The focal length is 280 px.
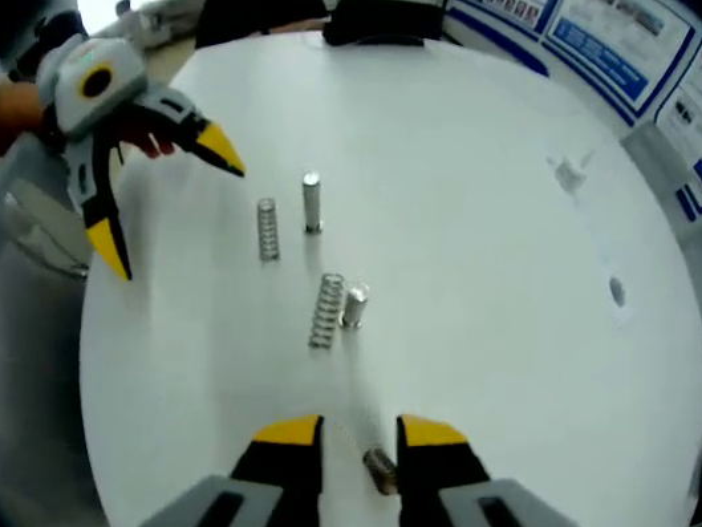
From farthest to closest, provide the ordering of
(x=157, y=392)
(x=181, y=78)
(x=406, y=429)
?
(x=181, y=78)
(x=157, y=392)
(x=406, y=429)

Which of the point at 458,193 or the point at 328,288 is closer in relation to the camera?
the point at 328,288

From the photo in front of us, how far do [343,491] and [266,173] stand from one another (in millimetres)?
271

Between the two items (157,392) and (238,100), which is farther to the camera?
(238,100)

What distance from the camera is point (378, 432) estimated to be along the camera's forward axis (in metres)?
0.16

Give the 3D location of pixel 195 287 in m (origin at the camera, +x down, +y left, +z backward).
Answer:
(0.016, 0.121, -0.193)

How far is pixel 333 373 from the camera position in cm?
17.5

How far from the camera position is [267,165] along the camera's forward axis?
255 mm

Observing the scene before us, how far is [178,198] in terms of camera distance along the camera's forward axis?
0.23 m

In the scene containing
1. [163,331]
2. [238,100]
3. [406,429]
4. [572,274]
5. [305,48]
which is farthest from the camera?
[305,48]

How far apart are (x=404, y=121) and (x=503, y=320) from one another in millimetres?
254

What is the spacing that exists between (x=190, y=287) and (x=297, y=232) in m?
0.10

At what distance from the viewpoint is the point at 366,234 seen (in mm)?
227

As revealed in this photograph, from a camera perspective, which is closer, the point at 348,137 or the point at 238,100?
the point at 348,137

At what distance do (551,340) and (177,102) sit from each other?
1.220ft

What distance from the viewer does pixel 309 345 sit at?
18.2 centimetres

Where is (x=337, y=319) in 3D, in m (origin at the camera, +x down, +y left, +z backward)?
(0.039, 0.009, -0.192)

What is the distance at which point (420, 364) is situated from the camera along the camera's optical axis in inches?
7.17

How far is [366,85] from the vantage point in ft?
1.14

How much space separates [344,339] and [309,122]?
24.3cm

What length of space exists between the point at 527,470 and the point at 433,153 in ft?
1.07

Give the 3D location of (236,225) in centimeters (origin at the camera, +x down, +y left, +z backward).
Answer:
(-3.4, 9.6, -22.1)

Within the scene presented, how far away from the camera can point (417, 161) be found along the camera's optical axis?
0.28m
